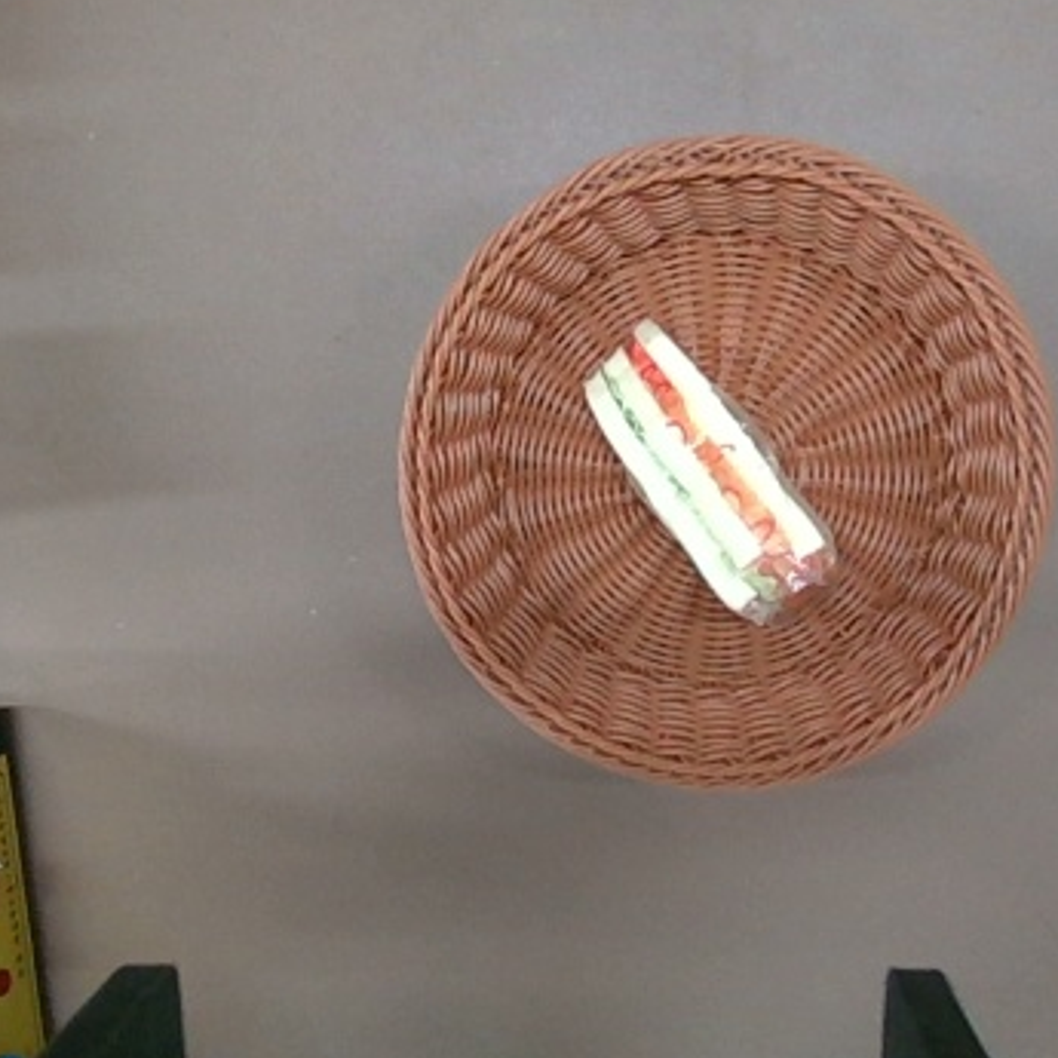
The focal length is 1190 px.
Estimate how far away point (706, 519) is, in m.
0.48
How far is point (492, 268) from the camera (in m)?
0.52
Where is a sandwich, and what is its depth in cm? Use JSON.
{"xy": [706, 473], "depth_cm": 49.2}
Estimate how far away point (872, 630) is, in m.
0.58
